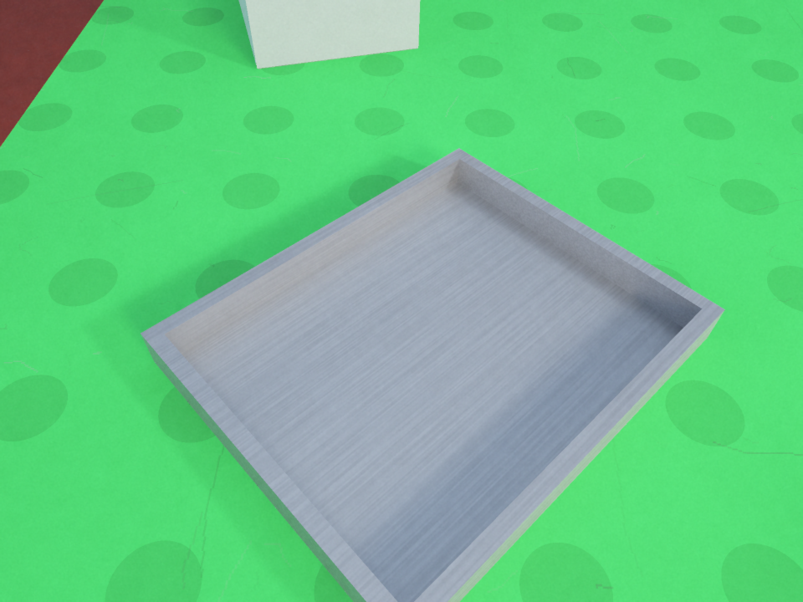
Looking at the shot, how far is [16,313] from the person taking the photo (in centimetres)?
21.1

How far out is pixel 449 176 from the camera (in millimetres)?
249

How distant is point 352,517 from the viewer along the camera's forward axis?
164 millimetres

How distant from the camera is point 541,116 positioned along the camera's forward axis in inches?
11.56

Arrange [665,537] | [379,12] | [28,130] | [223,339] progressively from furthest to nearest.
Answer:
[379,12]
[28,130]
[223,339]
[665,537]

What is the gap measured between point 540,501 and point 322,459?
60 millimetres

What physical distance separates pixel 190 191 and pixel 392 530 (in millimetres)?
162

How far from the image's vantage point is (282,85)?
308 mm

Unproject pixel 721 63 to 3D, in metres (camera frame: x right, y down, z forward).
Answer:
(0.168, -0.125, 0.329)

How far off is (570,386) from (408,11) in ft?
0.719

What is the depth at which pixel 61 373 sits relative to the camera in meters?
0.195

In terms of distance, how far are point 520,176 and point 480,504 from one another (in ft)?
0.483

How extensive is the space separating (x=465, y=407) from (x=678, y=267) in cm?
10.4

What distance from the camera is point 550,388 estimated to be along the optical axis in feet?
0.627

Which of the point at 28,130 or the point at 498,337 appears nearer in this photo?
the point at 498,337

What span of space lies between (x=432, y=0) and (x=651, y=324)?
25.8cm

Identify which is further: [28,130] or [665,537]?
[28,130]

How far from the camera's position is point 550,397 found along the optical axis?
0.189 m

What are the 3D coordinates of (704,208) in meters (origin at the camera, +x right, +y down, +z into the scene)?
(0.122, -0.037, 0.252)

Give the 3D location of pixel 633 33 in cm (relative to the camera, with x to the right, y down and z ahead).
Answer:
(13.0, -15.0, 35.0)

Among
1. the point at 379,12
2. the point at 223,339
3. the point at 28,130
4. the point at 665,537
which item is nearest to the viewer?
the point at 665,537

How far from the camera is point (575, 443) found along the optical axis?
0.545 feet

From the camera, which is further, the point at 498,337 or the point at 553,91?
the point at 553,91
